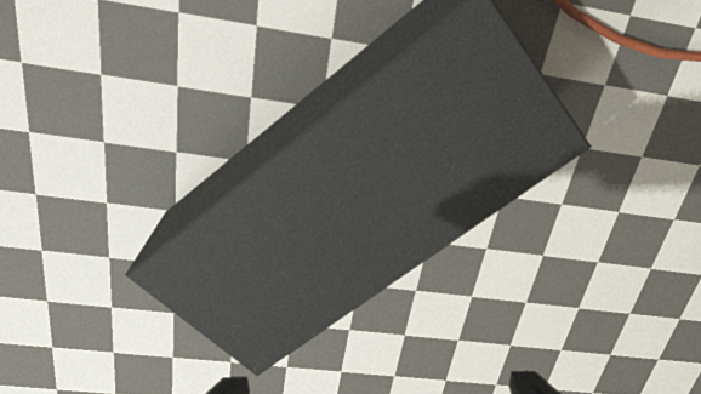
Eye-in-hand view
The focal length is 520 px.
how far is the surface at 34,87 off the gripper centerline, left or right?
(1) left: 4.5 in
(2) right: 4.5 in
1
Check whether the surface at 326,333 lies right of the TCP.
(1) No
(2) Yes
1
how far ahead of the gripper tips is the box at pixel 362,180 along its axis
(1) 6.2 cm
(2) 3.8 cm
1
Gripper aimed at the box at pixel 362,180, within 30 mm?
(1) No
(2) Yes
2
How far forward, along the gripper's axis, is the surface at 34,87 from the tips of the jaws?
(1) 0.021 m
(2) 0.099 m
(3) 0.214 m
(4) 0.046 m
2
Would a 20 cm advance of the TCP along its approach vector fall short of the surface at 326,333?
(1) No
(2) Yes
1
